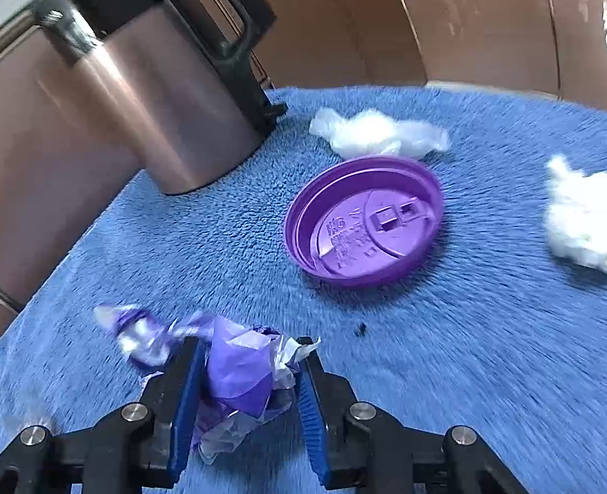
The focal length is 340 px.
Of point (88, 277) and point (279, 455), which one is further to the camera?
point (88, 277)

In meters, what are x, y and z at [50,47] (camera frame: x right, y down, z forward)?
(-0.322, -0.279, 0.306)

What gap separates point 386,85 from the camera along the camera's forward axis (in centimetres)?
83.8

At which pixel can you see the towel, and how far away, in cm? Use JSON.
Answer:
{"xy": [502, 374], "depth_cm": 11.4}

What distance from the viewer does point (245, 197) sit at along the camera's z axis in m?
0.265

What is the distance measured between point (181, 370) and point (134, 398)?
11.0 cm

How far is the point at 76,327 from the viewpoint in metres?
0.248

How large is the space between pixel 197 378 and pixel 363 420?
57mm

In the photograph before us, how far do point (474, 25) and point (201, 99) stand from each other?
0.881m

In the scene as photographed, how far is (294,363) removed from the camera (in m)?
0.111

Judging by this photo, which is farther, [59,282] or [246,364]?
[59,282]

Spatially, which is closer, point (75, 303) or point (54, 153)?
point (75, 303)

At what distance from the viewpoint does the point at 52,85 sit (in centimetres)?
32.9

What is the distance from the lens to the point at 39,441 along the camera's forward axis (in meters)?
0.052

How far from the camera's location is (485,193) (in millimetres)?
175

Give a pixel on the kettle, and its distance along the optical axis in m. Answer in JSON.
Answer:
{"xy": [163, 95], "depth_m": 0.249}

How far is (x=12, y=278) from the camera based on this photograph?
0.360m

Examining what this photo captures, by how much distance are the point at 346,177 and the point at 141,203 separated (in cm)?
24.7

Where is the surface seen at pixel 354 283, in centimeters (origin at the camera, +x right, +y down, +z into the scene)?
(2.5, 1.7, 16.2)
